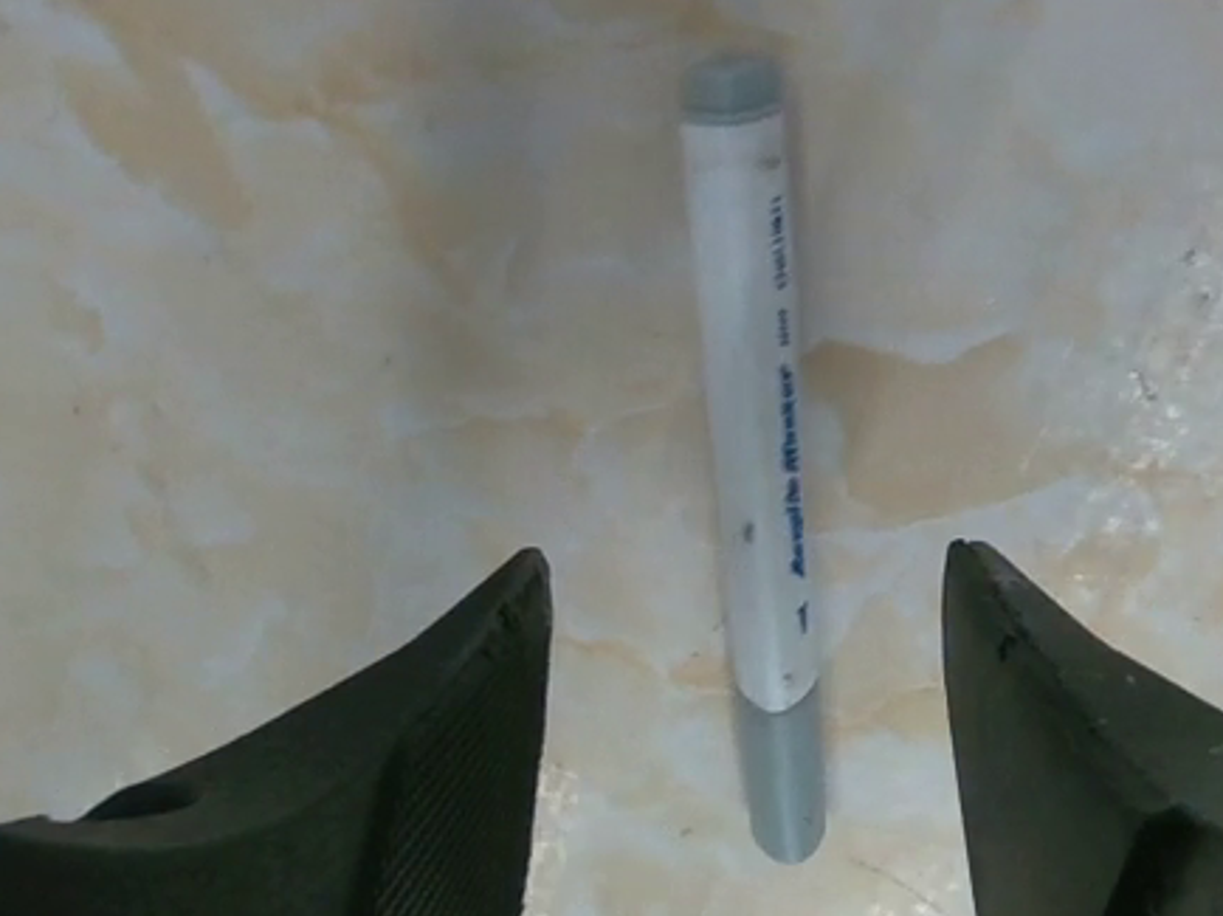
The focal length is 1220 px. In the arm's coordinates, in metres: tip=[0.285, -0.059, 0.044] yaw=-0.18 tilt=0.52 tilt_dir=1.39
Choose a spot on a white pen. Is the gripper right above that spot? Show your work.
White pen: pixel (756, 415)
Where the gripper would land: (754, 481)
Gap right in the picture ≈ 0.000 m
Gap up in the picture ≈ 0.009 m
Picture right, in the arm's axes = (cos(yaw), sin(yaw)) = (cos(-0.18), sin(-0.18)) = (0.984, -0.179)
Picture up, in the arm's axes = (-sin(yaw), cos(yaw)) = (0.179, 0.984)
Move = gap right × picture right + gap up × picture up = 0.000 × (0.984, -0.179) + 0.009 × (0.179, 0.984) = (0.002, 0.009) m
Target = tip + move = (0.285, -0.059) + (0.002, 0.009) = (0.287, -0.050) m
Distance to move = √(0.002² + 0.009²) = 0.009 m
Lined up (within 0.02 m)? 0.009 < 0.02, so yes
